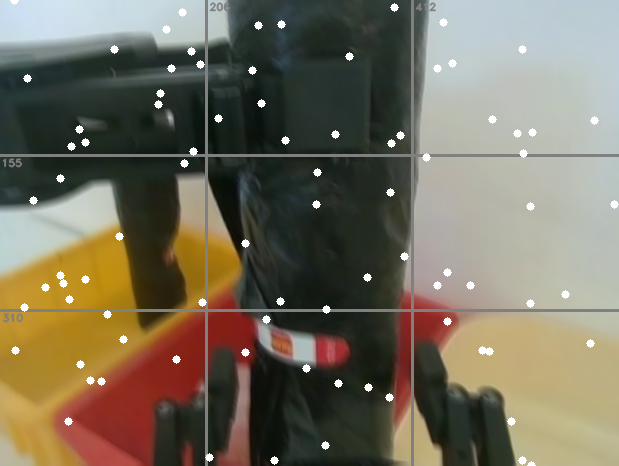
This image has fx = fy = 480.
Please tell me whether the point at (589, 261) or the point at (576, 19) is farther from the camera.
the point at (589, 261)

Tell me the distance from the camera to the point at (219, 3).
431 millimeters

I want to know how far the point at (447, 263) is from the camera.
407 millimeters

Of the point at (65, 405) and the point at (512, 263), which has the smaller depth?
the point at (65, 405)

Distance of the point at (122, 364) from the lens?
321 millimeters

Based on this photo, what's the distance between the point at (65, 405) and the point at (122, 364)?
43 millimeters

